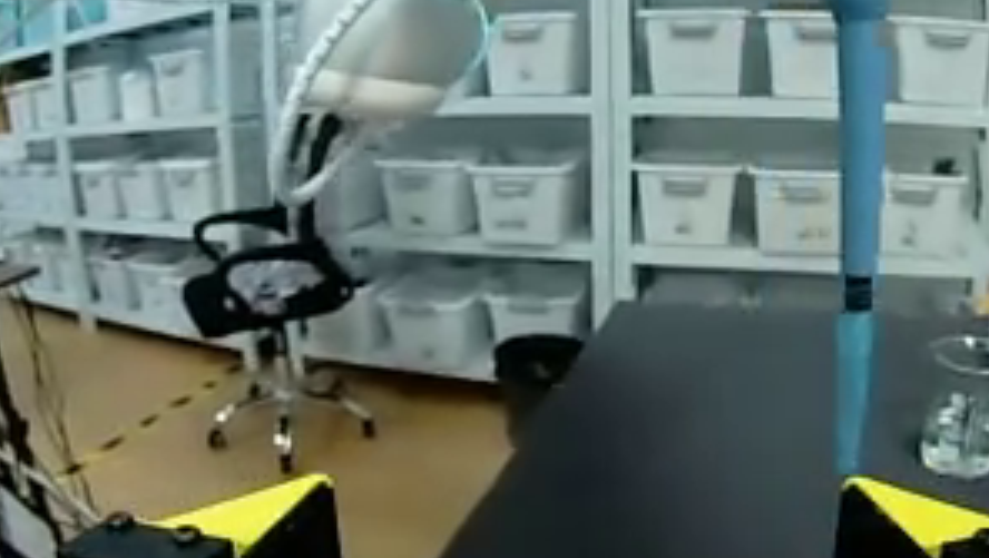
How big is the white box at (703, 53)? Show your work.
True span ≈ 24.2 cm
Edges: (649, 53), (740, 53)
Apparent span = 740 - 649 = 91 px
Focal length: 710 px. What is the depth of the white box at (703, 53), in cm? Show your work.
Distance from the camera = focal length × true span / apparent span = 710 × 24.2 / 91 = 188.8 cm
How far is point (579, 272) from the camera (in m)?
2.27
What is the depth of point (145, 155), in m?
2.64
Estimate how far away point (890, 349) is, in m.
0.64
